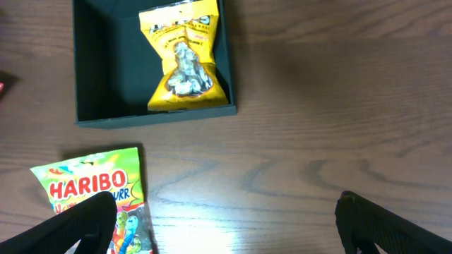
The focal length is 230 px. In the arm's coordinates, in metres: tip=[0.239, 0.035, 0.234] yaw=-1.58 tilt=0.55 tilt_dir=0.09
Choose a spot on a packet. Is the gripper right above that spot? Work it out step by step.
Packet: pixel (179, 23)
Where the gripper would land: (235, 170)
Gap right in the picture ~ -0.077 m
Gap up in the picture ~ 0.204 m
Picture right, in the arm's axes = (cos(yaw), sin(yaw)) = (cos(-1.58), sin(-1.58)) = (-0.009, -1.000)
Picture up, in the arm's axes = (-sin(yaw), cos(yaw)) = (1.000, -0.009)
Move = gap right * picture right + gap up * picture up = -0.077 * (-0.009, -1.000) + 0.204 * (1.000, -0.009) = (0.205, 0.075) m
Goal = tip + move = (0.239, 0.035) + (0.205, 0.075) = (0.444, 0.110) m
Length of the move = sqrt(0.205**2 + 0.075**2) = 0.218 m
Lined up (within 0.02 m)? 0.218 >= 0.02, so no
